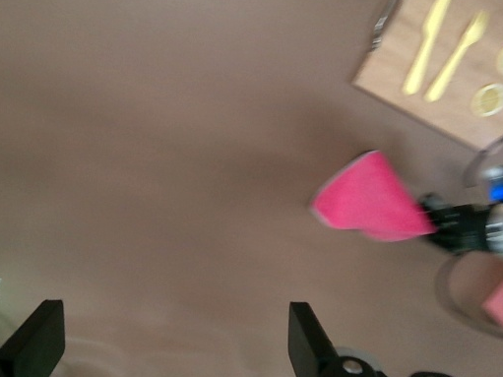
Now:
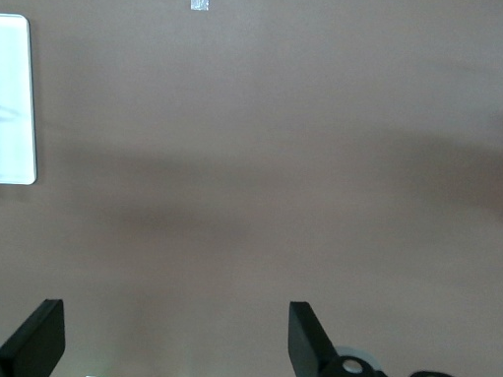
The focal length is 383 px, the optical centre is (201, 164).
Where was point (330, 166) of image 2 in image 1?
[164, 94]
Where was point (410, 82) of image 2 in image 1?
[255, 36]
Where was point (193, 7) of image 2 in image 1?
out of view
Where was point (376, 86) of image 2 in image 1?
[223, 29]
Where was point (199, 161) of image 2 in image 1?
[35, 51]
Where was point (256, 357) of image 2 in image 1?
[60, 257]
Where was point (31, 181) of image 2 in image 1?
out of view
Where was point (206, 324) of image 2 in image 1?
[15, 215]
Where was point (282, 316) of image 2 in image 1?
[91, 224]
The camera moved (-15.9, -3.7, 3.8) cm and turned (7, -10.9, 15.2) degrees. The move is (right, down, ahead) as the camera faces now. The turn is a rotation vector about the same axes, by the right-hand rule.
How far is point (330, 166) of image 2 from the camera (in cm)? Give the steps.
In image 1: (164, 94)
Lens distortion: small
Corrected for the turn = (164, 94) rotated by (-7, 10.9, -15.2) degrees = (226, 144)
Disparity in x = 226 - 330 = -104 px
Pixels from centre = 226 - 201 = 25 px
Depth = (focal length · move right - pixels from centre · move ahead) / disparity = (383 · (-15.9) - 25 · 3.8) / (-104) = (-6089.7 - 95) / (-104) = -6184.7 / (-104) = 59.5 cm
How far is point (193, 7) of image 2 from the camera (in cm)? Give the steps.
In image 1: out of view, so can't triangulate
Estimated depth ≈ 52.7 cm
